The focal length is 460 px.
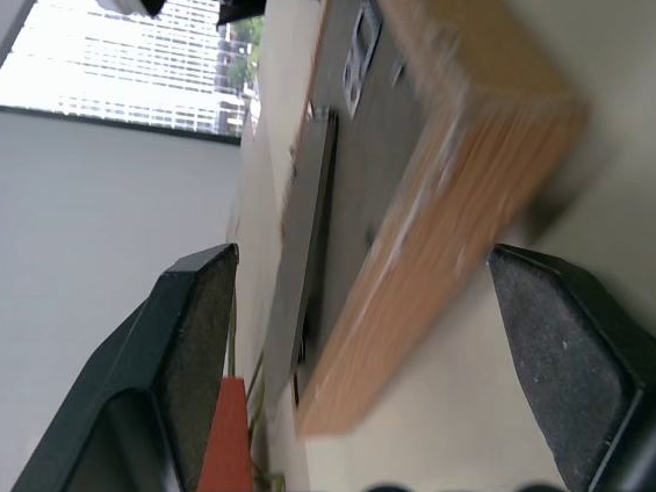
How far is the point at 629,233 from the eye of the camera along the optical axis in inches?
2.97

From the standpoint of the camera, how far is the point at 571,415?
73 mm

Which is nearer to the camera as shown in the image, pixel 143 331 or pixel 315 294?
pixel 143 331

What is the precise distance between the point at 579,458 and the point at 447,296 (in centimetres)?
4.5

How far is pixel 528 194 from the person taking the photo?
0.088 metres

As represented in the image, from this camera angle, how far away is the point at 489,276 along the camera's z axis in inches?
4.21

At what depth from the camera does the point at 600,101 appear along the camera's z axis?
0.079m

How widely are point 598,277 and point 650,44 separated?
1.55 inches

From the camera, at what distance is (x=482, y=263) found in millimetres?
106

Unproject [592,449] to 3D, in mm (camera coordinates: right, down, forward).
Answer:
(39, 30, 68)

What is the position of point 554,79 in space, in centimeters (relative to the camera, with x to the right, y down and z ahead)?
(4.0, -3.0, 8.0)

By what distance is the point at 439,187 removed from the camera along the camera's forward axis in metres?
0.079

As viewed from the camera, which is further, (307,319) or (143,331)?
(307,319)

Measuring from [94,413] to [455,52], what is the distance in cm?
7.6

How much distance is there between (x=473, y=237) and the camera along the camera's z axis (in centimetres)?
9.4

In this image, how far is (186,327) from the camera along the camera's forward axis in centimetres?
6.9

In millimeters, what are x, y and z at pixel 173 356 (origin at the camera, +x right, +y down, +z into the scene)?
(-22, 16, 65)

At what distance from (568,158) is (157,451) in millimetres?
85

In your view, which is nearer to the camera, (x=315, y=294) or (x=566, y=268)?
(x=566, y=268)

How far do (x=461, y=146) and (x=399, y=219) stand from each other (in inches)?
0.69

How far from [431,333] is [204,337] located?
0.242ft
